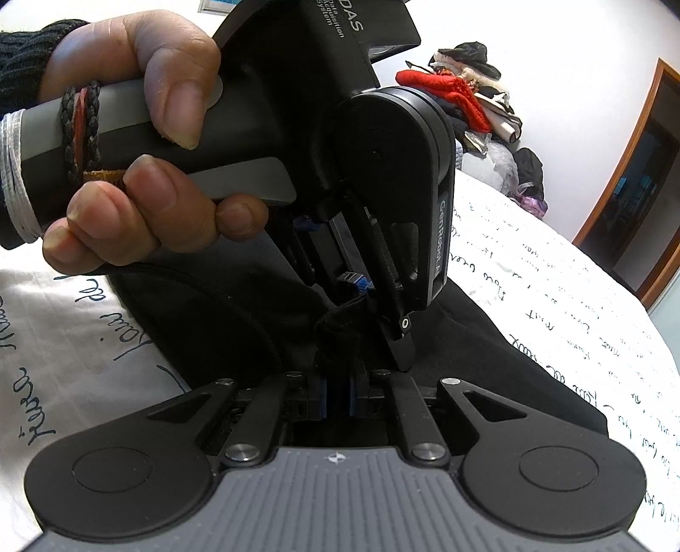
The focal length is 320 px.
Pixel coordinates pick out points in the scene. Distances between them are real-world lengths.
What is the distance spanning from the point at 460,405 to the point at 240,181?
0.10 meters

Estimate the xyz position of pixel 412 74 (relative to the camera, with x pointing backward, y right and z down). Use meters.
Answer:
(-1.743, 0.486, -1.414)

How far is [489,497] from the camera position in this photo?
0.04 meters

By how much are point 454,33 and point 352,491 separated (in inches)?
114.62

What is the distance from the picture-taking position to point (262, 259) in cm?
20.1

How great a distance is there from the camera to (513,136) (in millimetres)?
1766

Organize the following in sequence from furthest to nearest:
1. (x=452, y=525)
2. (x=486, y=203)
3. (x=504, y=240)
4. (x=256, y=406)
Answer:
1. (x=486, y=203)
2. (x=504, y=240)
3. (x=256, y=406)
4. (x=452, y=525)

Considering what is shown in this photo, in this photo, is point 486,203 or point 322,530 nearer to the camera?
point 322,530

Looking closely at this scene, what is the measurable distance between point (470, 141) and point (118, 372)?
6.705 feet

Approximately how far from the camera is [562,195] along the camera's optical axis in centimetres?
186.7

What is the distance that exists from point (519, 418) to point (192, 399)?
0.09 meters

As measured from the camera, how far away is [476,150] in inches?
68.68

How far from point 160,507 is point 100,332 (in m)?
0.12

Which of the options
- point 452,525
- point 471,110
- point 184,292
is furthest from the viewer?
point 471,110

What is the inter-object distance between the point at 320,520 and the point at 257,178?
10.5 centimetres

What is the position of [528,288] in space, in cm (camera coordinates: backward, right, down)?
(-30.3, 20.4, 0.2)

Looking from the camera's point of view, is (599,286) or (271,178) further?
(599,286)

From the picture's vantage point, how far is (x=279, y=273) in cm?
19.2

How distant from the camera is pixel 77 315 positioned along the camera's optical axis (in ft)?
0.40

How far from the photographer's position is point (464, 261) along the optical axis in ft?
0.97

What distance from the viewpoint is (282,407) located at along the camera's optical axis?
0.251 ft

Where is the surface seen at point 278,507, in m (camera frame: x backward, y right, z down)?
(-0.043, -0.010, 0.036)

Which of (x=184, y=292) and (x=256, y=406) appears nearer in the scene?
(x=256, y=406)
